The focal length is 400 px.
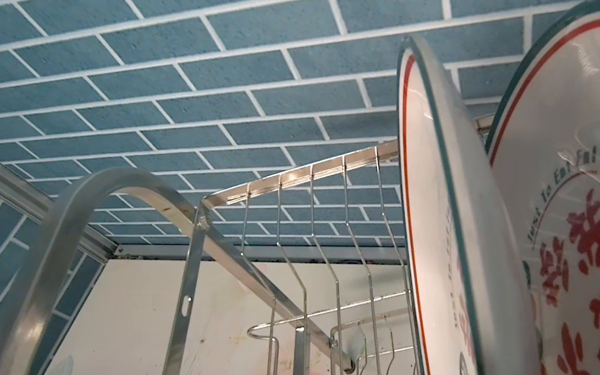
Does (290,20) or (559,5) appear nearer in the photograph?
(559,5)

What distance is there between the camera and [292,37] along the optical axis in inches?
14.70

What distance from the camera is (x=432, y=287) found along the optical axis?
208 millimetres

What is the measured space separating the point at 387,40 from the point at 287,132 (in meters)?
0.171

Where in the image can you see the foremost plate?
(446, 219)

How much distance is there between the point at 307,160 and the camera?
506 mm

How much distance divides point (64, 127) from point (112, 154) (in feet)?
0.195

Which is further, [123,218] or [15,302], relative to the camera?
[123,218]

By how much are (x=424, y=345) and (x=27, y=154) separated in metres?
0.657

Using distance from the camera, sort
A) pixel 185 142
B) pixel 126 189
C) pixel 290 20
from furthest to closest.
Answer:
1. pixel 185 142
2. pixel 290 20
3. pixel 126 189

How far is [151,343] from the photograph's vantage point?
679 millimetres

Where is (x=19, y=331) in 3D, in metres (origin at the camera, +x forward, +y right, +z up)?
(0.173, -0.100, -0.050)

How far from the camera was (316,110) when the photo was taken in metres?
0.435

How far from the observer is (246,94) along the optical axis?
44.7 cm

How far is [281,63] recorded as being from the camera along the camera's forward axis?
40.0cm

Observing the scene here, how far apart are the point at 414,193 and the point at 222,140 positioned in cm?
35.1

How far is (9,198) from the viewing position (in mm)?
742

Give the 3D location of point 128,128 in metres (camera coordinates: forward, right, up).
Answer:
(0.552, -0.202, 0.068)
